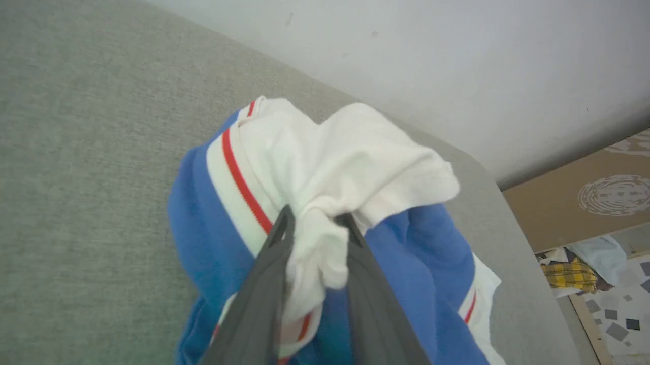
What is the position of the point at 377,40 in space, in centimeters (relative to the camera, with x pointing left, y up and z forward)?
(-8.8, 21.6, 39.9)

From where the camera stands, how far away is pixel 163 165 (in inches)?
5.37

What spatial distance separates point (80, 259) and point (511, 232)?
1.780 feet

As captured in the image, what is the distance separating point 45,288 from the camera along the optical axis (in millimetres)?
86

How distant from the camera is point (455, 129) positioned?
0.620 meters

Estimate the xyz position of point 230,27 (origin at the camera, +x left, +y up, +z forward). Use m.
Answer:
(0.130, 0.213, 0.356)

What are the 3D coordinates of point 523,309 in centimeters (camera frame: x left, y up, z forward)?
(-26.2, -17.5, 31.7)

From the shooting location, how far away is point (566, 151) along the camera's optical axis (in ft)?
2.558

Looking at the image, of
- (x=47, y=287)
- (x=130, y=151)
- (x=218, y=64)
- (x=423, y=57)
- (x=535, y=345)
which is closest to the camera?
(x=47, y=287)

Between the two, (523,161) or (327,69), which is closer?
(327,69)

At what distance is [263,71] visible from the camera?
0.252 meters

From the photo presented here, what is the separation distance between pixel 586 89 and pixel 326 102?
0.665 meters

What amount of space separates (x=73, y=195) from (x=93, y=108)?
0.054 meters

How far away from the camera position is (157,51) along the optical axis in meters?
0.183

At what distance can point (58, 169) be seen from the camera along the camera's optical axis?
10.7cm

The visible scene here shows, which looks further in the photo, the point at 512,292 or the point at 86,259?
the point at 512,292

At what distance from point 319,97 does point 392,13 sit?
0.653 ft

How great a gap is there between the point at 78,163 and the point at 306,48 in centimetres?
35.7

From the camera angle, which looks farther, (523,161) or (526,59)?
(523,161)

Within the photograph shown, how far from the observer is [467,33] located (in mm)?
403

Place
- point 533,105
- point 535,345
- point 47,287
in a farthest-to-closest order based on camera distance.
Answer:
point 533,105 → point 535,345 → point 47,287

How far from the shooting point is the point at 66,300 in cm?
8.8

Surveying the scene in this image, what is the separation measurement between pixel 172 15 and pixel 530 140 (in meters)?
0.876
